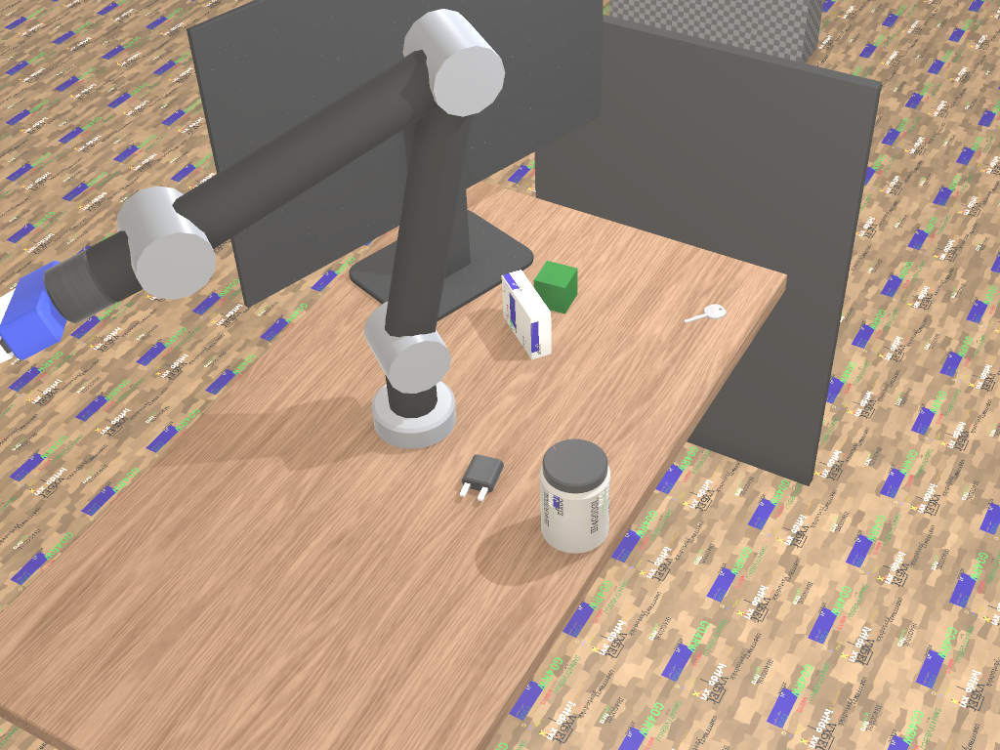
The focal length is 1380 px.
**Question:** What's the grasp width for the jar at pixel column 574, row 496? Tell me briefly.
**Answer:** Looks like 0.07m.

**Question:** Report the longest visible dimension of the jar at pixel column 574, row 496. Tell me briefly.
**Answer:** close to 0.13m

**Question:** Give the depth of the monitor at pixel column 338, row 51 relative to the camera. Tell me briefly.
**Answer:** 1.60m from the camera.

